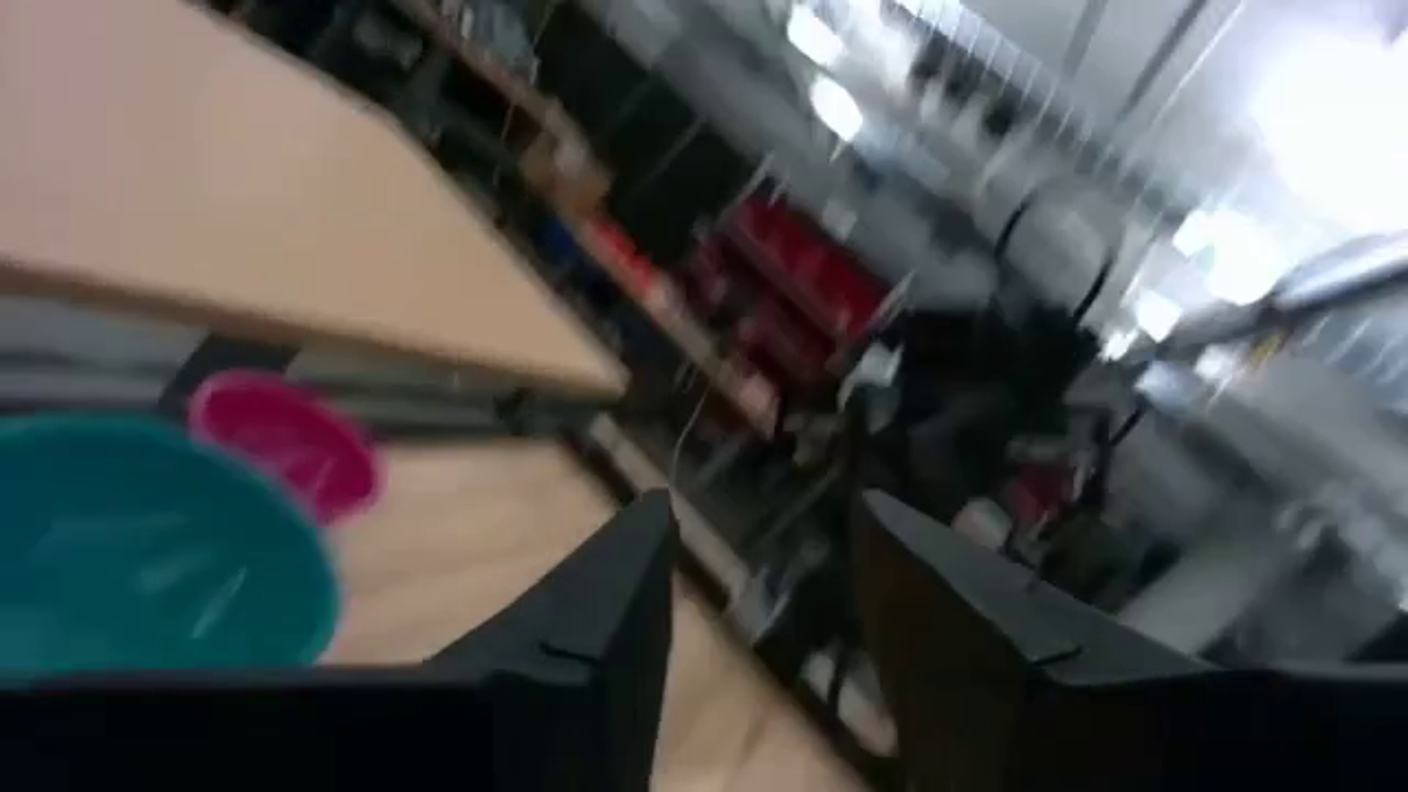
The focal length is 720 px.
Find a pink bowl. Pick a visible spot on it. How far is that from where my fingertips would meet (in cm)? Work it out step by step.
Where the fingertips would meet: at (775, 527), depth ~ 11.0 cm
Pink bowl: at (256, 416), depth ~ 44.7 cm
Forward = object depth - fingertip depth = 44.7 - 11.0 = 33.7 cm
Right of the fingertips ~ -29.7 cm
Down from the fingertips ~ -1.0 cm
Straight-line distance = sqrt(forward**2 + right**2 + down**2) = sqrt(33.7**2 + (-29.7)**2 + (-1.0)**2) = 44.9 cm
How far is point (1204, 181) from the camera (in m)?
3.234
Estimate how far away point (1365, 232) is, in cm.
281.5
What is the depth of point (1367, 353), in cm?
314.1
